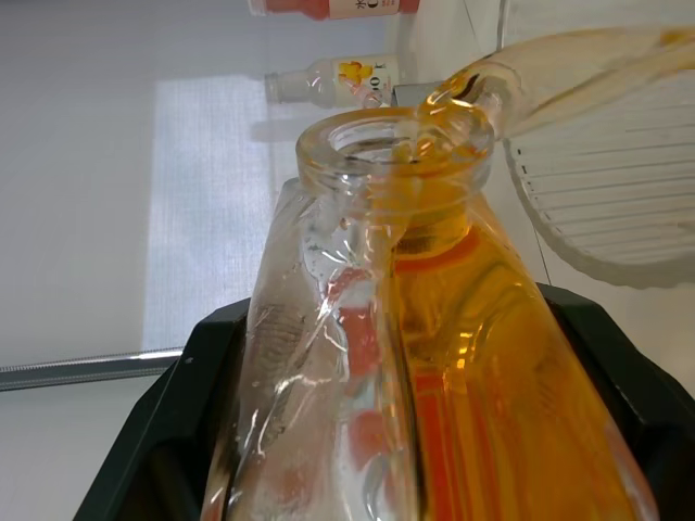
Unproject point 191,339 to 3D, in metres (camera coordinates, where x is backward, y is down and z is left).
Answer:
(-0.072, 0.013, 0.026)

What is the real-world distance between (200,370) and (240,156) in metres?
0.752

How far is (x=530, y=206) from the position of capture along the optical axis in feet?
0.805

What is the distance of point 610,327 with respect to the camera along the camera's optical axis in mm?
72

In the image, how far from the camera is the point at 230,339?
0.072 m

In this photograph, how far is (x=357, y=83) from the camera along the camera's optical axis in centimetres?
53.5

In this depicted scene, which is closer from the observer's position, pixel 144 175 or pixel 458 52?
pixel 458 52

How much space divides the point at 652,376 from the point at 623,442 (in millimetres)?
11

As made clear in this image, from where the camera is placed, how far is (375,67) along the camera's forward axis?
0.531 meters

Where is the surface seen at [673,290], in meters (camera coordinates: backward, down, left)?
(-0.156, 0.011, -0.120)

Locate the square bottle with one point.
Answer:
(434, 359)

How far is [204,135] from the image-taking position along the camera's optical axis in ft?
2.528

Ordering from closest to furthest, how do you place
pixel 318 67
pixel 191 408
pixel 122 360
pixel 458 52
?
pixel 191 408
pixel 458 52
pixel 318 67
pixel 122 360

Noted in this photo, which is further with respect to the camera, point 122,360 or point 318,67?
point 122,360

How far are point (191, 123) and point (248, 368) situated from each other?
31.44 inches

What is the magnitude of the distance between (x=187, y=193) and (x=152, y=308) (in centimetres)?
20.6

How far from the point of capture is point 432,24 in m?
0.446

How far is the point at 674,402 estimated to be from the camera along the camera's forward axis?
61mm
